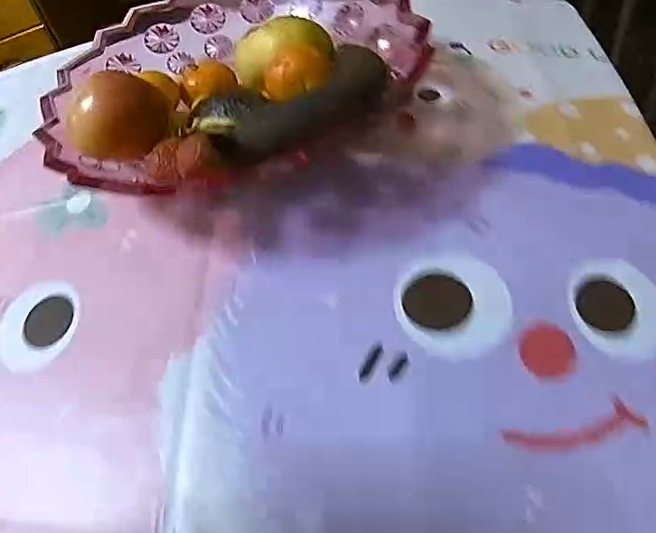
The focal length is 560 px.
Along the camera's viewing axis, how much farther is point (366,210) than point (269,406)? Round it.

~7 cm

